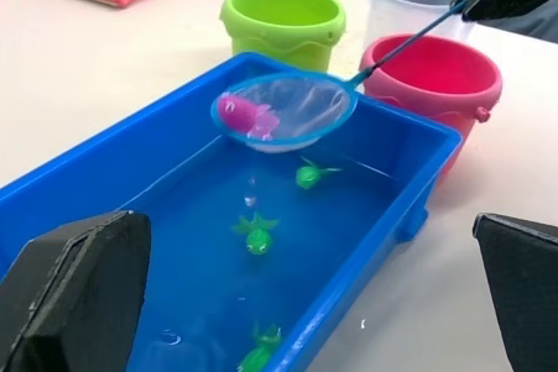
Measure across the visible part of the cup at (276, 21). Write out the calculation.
Physical size ≈ 11.5 cm
Edge pixels: (221, 10), (341, 36)
Apparent size = √((341 − 221)² + (36 − 10)²) = 123 px
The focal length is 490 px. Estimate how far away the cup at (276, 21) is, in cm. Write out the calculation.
Depth = focal length × physical size / apparent size = 490 × 11.5 / 123 = 45.8 cm
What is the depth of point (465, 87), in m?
0.414
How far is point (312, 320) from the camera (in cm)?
22.1
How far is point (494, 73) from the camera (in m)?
0.379
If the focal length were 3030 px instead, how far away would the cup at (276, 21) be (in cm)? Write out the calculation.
Depth = focal length × physical size / apparent size = 3030 × 11.5 / 123 = 283.3 cm
